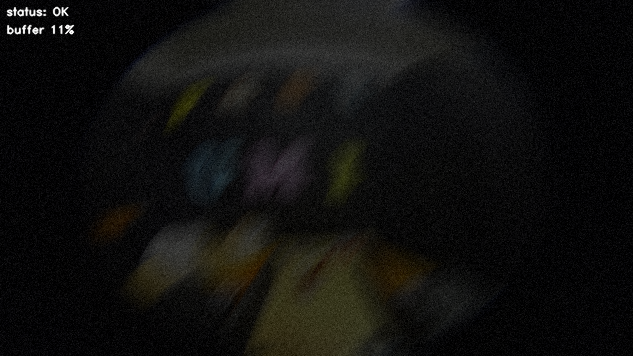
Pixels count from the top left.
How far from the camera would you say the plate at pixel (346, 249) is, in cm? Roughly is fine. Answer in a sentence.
I'd say 71 centimetres.

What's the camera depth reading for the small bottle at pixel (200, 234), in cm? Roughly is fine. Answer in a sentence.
I'd say 64 centimetres.

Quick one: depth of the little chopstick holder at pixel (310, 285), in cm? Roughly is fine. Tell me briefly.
Close to 39 centimetres.

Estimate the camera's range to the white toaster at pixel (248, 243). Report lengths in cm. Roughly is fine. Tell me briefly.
Roughly 57 centimetres.

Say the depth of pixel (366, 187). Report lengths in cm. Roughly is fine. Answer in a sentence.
It's about 99 centimetres away.

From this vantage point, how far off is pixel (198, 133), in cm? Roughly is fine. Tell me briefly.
Approximately 74 centimetres.

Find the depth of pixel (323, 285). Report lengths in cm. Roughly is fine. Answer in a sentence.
It's about 46 centimetres away.

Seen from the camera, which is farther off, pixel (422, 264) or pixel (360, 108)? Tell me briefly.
Probably pixel (360, 108).

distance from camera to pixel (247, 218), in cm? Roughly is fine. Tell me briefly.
87 centimetres, roughly.

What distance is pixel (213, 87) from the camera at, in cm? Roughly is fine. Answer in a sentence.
The camera is 72 centimetres from pixel (213, 87).

